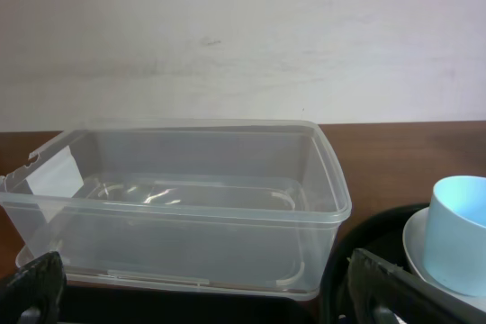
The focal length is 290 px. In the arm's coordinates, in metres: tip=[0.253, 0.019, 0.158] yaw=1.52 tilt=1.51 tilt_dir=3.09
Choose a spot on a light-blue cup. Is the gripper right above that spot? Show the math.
Light-blue cup: at (461, 228)
Going straight down, the gripper lands: below the image
Error right in the image ≈ 0.194 m
Error up in the image ≈ 0.106 m
Image right, in the arm's axes = (cos(yaw), sin(yaw)) = (cos(1.52), sin(1.52)) = (0.051, 0.999)
Image up, in the arm's axes = (-sin(yaw), cos(yaw)) = (-0.999, 0.051)
Move = error right · image right + error up · image up = 0.194 · (0.051, 0.999) + 0.106 · (-0.999, 0.051) = (-0.096, 0.199) m
Target = tip + move = (0.253, 0.019) + (-0.096, 0.199) = (0.157, 0.218) m
Distance to move = √((-0.096)² + 0.199²) = 0.221 m
Lined up (within 0.02 m)? 0.221 ≥ 0.02, so no
